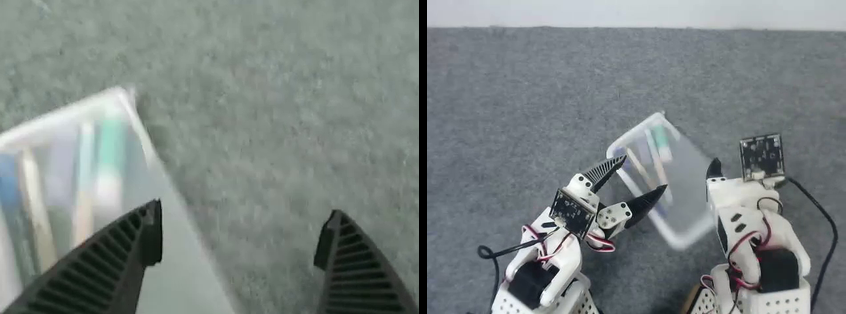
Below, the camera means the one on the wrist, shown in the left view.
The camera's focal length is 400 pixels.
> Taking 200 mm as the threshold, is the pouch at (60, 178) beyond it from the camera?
yes
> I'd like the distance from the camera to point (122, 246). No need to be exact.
111 mm
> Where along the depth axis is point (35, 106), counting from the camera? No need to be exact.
317 mm
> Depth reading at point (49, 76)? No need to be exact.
334 mm
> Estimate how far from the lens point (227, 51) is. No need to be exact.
356 mm
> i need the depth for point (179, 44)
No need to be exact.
356 mm
